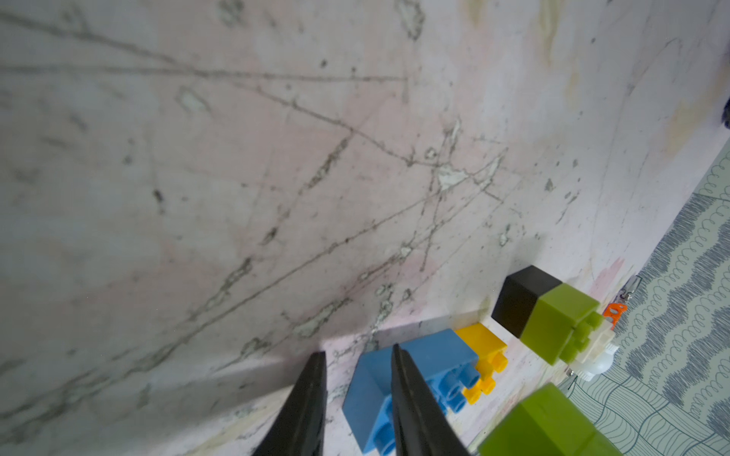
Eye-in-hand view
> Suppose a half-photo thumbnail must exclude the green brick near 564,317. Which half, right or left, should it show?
left
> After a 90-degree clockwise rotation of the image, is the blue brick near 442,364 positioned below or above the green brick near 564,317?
above
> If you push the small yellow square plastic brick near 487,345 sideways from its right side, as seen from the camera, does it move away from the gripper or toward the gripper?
toward the gripper
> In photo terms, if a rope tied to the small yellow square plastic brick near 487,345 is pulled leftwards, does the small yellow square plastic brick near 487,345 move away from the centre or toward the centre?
toward the centre
